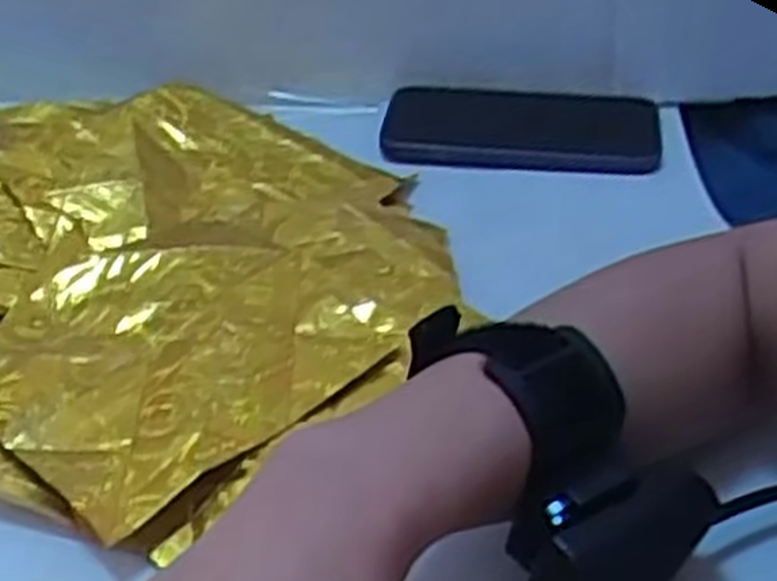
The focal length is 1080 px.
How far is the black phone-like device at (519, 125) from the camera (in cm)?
60.0
